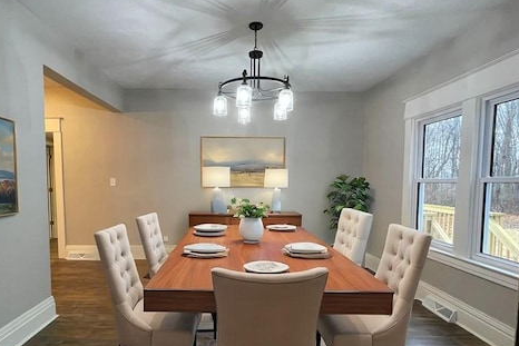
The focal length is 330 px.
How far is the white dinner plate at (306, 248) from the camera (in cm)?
206.1
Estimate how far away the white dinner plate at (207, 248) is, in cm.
207.2
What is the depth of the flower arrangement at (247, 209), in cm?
240.0
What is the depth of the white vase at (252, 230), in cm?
242.2
